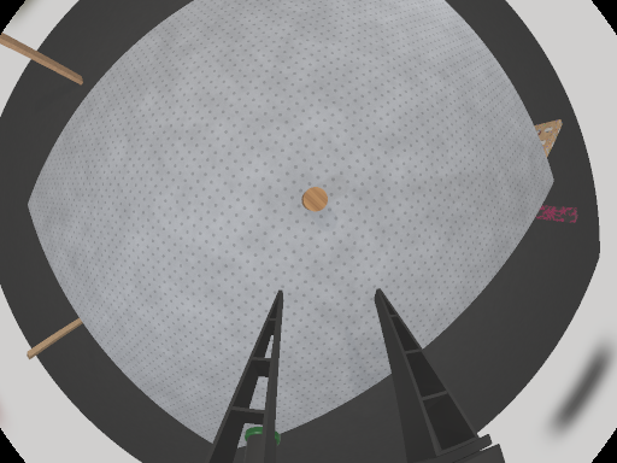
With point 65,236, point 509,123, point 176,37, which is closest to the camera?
point 176,37

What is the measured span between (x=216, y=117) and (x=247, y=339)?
0.390 meters

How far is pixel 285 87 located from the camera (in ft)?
1.068

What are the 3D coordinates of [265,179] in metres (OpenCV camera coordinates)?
(-0.066, -0.081, 0.342)

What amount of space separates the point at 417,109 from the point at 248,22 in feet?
1.213

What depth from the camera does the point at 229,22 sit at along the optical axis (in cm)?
29.6

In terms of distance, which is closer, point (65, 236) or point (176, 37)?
point (176, 37)

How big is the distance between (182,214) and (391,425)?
254.3cm

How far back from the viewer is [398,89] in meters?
0.339

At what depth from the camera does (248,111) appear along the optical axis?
326mm

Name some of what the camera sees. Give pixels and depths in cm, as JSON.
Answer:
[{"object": "cylinder", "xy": [315, 199], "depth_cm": 30.1}]

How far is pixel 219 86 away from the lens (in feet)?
1.036

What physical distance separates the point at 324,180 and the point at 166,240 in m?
0.286

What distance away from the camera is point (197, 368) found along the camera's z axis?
1.222 ft

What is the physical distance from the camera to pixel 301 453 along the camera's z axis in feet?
5.117

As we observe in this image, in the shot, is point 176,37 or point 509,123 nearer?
point 176,37

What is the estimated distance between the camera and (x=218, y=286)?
356 mm

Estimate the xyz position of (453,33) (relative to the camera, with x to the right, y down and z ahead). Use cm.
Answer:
(36.2, -49.4, 32.7)
